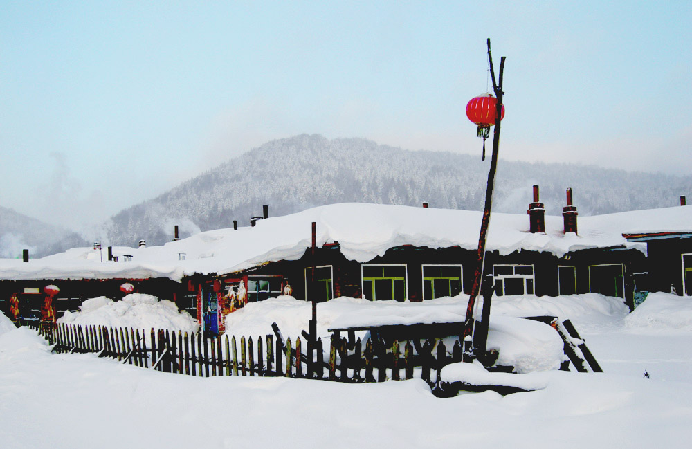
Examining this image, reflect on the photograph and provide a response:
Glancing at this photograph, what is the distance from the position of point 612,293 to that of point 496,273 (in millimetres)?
6178

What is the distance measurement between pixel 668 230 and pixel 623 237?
10.7ft

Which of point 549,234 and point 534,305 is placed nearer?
point 534,305

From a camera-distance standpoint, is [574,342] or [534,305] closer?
[574,342]

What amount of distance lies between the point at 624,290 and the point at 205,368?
20334 millimetres

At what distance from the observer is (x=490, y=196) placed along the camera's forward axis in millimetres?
7051

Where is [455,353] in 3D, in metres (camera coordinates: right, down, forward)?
(1.34, 1.58, 6.28)

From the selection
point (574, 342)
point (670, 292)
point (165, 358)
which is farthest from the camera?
point (670, 292)

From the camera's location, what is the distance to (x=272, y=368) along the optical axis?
7.86 m

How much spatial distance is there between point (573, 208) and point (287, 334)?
15.4m

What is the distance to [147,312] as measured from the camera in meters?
21.5

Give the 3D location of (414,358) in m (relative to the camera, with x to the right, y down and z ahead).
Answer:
(0.87, 1.70, 6.52)

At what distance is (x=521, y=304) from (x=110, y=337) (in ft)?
47.2

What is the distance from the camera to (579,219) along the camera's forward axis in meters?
28.2

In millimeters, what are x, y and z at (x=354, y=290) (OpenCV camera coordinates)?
(326, 2505, 19328)

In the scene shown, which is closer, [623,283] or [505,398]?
[505,398]

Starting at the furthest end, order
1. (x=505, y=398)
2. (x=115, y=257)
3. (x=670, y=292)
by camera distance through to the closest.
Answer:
(x=115, y=257), (x=670, y=292), (x=505, y=398)

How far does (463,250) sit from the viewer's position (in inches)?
795

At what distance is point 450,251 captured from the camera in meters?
20.1

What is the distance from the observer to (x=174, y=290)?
25984 mm

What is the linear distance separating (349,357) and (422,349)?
3.65 ft

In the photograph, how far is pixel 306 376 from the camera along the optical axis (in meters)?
7.35

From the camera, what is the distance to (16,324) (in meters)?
21.9
